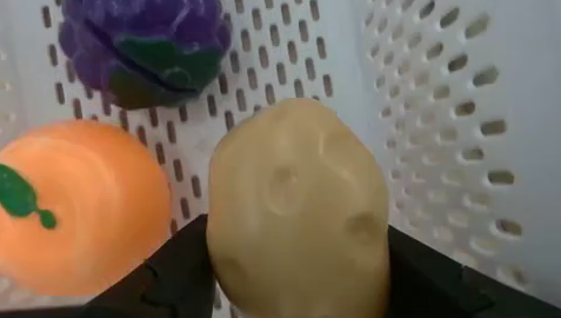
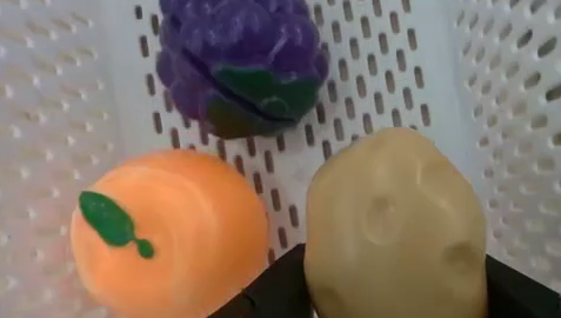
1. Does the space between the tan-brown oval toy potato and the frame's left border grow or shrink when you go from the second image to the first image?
Shrink.
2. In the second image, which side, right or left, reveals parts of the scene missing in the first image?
Left.
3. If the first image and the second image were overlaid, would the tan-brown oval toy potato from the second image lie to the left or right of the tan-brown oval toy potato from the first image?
Right.
